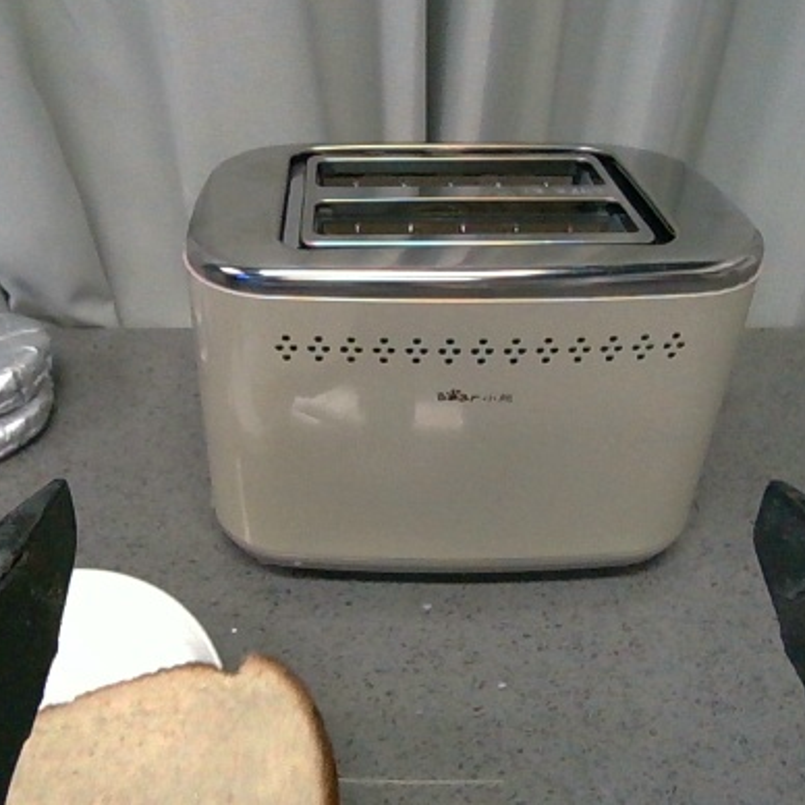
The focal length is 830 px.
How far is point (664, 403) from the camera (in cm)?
35.4
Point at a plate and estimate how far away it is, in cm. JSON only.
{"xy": [127, 629], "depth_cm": 37.7}
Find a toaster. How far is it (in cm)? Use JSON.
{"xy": [467, 347], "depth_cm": 33.3}
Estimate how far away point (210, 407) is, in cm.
37.4
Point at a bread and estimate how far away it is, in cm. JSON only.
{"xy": [200, 733], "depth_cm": 31.9}
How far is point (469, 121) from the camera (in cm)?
56.4
